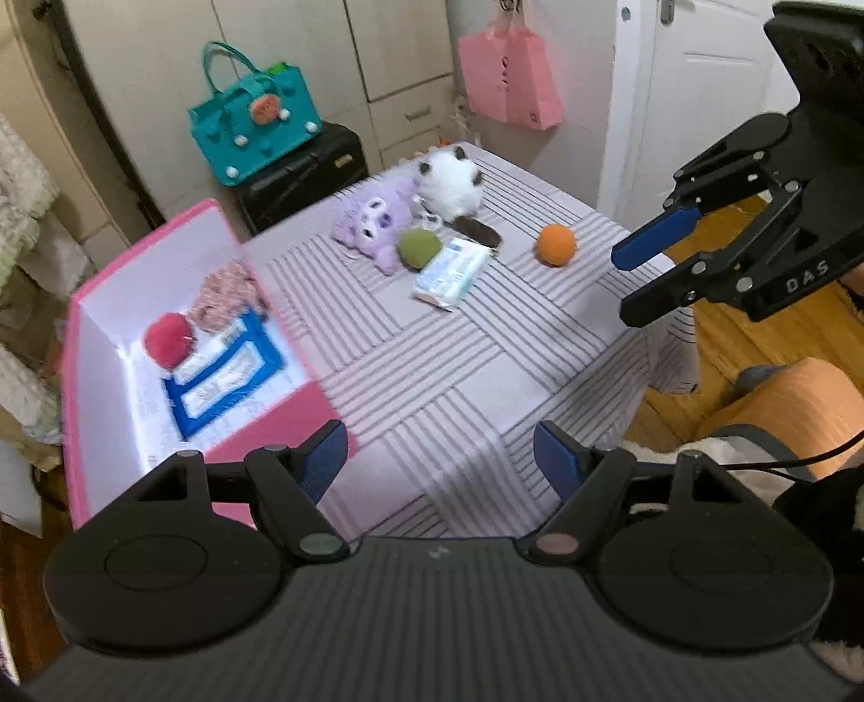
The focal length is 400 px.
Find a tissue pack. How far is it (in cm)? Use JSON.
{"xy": [452, 270], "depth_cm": 38.0}
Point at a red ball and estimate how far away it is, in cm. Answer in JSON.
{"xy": [169, 339], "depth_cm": 34.8}
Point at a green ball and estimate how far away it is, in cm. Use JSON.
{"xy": [419, 247], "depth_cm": 39.4}
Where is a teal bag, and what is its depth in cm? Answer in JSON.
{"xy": [254, 133], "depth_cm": 80.3}
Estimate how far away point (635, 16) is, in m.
0.605
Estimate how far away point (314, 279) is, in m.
0.428
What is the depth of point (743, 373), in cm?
81.8
